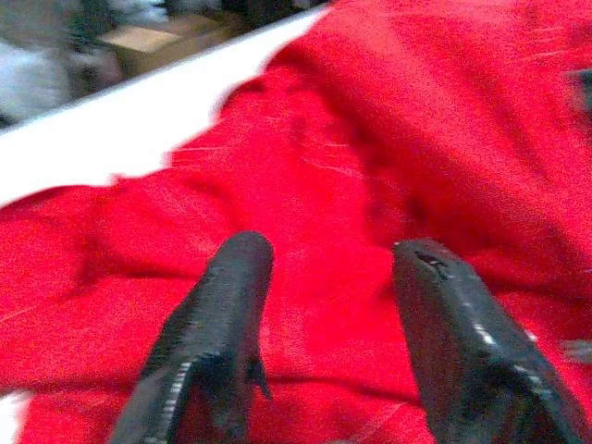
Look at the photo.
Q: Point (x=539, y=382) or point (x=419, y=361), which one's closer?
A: point (x=539, y=382)
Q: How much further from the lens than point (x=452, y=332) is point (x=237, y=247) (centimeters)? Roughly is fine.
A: 2
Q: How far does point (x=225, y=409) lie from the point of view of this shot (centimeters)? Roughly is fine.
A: 6
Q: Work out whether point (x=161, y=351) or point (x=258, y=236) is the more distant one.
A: point (x=258, y=236)
